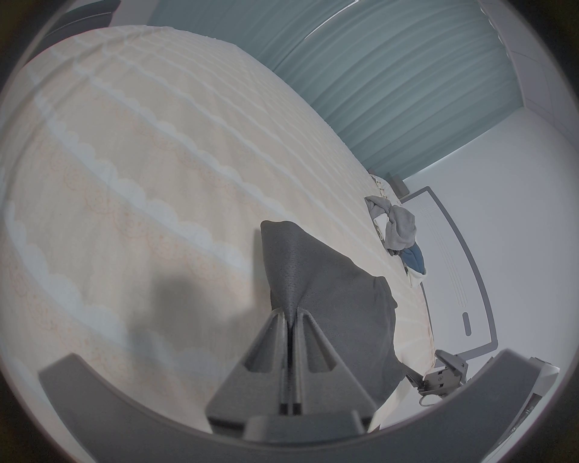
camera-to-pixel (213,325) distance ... 84 mm
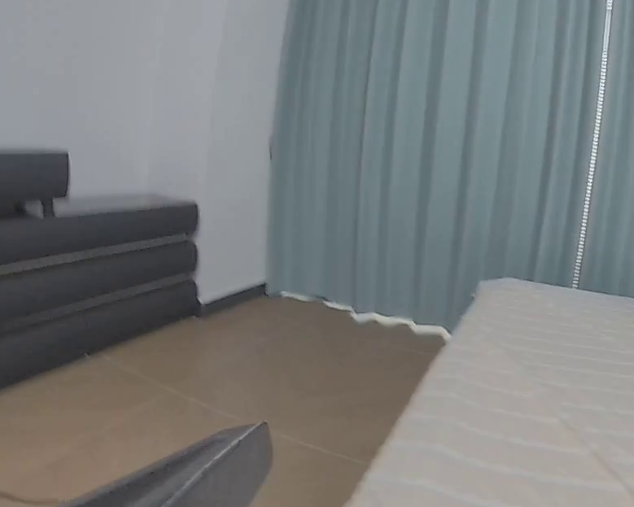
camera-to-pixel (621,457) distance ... 474 mm
